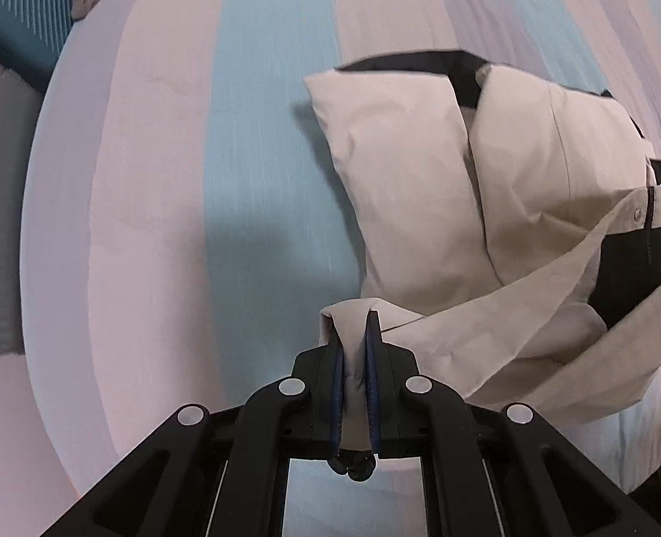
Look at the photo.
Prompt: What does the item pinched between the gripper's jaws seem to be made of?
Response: Fabric

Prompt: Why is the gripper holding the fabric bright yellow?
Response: It isn't yellow; it's black.

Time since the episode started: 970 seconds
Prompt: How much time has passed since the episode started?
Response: 970 seconds

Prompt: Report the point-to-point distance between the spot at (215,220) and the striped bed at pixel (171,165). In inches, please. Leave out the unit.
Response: 3.1

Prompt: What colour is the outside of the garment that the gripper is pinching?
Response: The garment is a light beige or cream colour.

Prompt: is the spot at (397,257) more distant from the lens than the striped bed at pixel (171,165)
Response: nope

